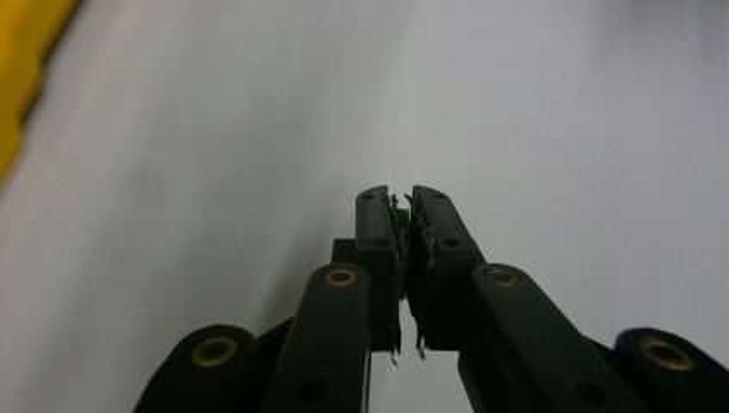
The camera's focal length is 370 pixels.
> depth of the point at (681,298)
About 14.2 centimeters.
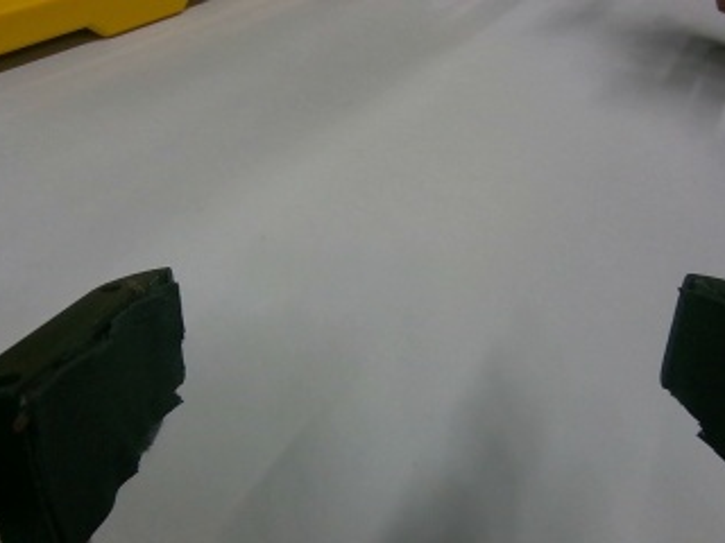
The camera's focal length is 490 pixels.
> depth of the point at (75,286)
About 14.8 centimeters.
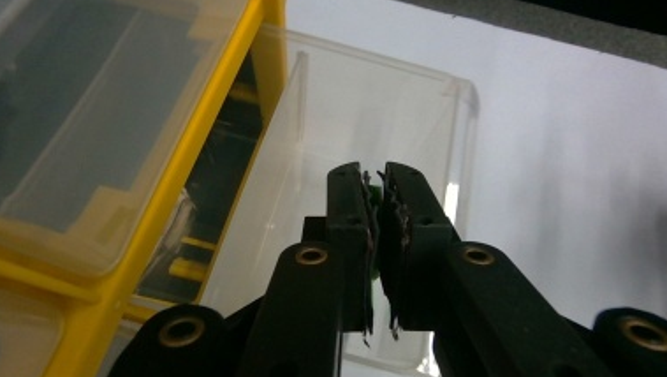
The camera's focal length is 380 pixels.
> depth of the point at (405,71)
About 16.4 centimeters.
